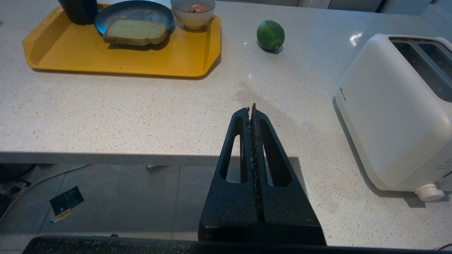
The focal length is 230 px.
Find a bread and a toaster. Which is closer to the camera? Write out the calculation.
Bread: pixel (138, 32), depth ≈ 53.2 cm
Toaster: pixel (394, 91), depth ≈ 31.4 cm
Depths: 31.4 < 53.2
Closer to the camera: toaster
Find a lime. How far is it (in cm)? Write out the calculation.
Position in the image: (270, 31)
Endpoints: (270, 20), (270, 50)
Span in pixels = 50 - 20 = 30 px
Physical span ≈ 7.2 cm
Distance = focal length * physical span / span in pixels = 230 * 7.2 / 30 = 55.2 cm
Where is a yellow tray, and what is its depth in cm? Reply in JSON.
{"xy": [65, 47], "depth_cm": 52.9}
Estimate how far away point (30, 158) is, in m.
0.372
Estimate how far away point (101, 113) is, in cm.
41.9
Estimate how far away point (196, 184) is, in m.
1.261
